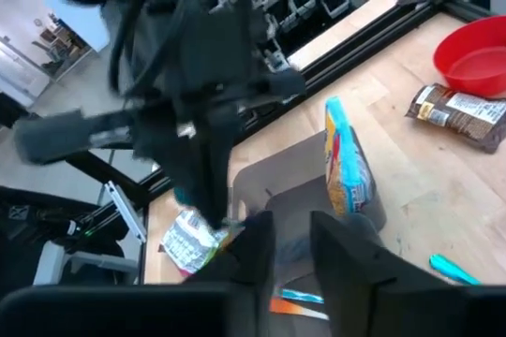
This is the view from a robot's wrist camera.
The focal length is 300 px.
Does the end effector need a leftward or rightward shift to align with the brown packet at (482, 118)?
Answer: right
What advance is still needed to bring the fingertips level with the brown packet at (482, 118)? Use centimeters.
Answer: 28.1
